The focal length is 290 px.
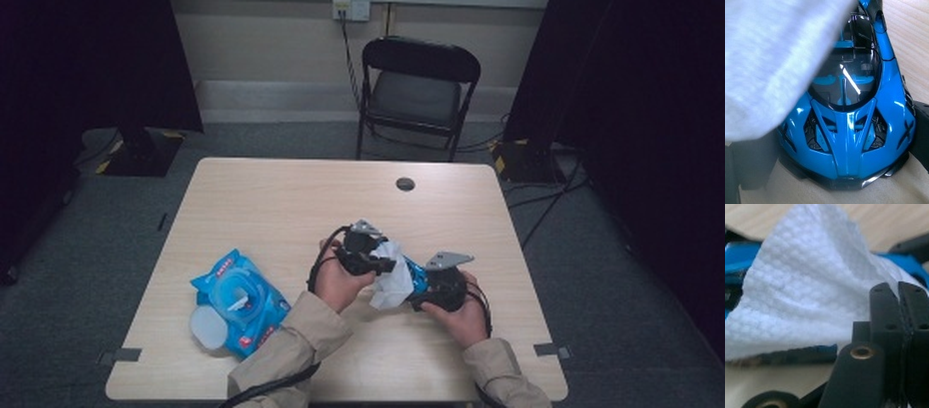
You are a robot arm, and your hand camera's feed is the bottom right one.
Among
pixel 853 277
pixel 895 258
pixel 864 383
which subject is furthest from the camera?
pixel 895 258

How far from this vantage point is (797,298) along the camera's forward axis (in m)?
0.123

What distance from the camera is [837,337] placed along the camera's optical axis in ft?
0.382

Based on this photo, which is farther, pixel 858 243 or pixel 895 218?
pixel 895 218

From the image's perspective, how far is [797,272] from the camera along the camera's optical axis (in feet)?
0.401

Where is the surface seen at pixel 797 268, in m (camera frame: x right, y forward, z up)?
(-0.012, 0.121, 0.015)

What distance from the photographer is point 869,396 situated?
0.056 m

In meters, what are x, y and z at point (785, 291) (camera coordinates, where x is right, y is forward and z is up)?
(-0.016, 0.122, 0.006)

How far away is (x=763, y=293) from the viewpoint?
12.1 centimetres

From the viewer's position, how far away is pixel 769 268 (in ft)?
0.399

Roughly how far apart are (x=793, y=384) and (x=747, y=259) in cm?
7.0

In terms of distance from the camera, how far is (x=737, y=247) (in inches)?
6.21

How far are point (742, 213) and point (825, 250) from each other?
110 millimetres

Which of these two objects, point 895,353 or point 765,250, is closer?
point 895,353

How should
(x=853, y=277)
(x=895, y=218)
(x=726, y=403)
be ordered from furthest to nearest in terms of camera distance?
(x=895, y=218)
(x=726, y=403)
(x=853, y=277)

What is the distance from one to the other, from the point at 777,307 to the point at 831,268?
0.088ft

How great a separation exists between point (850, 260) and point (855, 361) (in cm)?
6.4

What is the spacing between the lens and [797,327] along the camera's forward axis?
119 millimetres

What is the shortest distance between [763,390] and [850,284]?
0.250 feet

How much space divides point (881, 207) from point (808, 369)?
0.148m

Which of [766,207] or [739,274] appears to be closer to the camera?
[739,274]

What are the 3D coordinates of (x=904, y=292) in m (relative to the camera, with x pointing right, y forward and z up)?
(0.027, 0.097, 0.005)

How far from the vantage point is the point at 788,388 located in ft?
0.519
